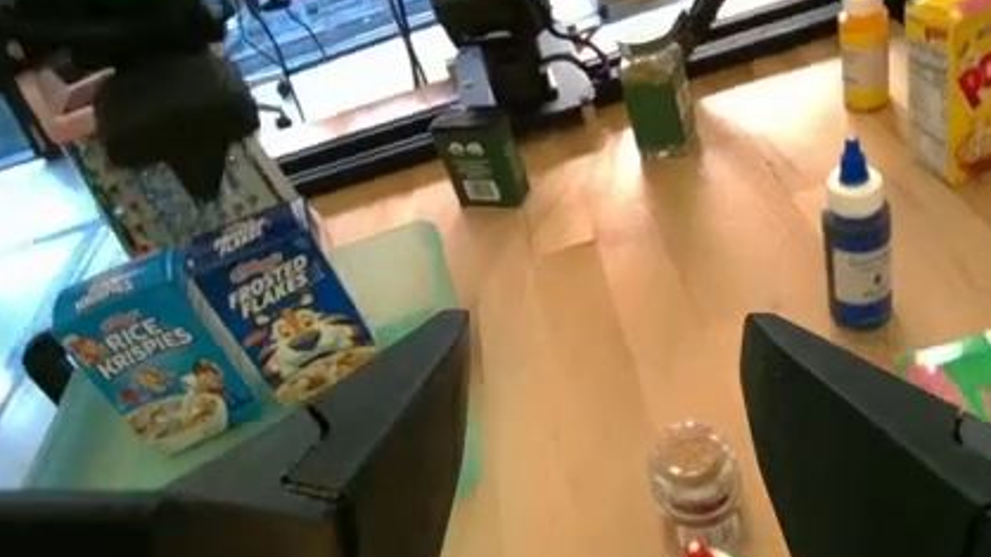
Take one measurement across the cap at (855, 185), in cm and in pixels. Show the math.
Real span ≈ 4.0 cm
Edges: (855, 138), (855, 216)
Apparent span = 216 − 138 = 78 px
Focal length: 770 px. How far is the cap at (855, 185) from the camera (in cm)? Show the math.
Distance = focal length × real span / apparent span = 770 × 4.0 / 78 = 39.5 cm
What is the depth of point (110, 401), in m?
0.473
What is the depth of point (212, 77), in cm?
32.0
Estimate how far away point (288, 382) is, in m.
0.500
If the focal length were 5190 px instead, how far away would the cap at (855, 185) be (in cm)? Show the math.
Distance = focal length × real span / apparent span = 5190 × 4.0 / 78 = 266.2 cm
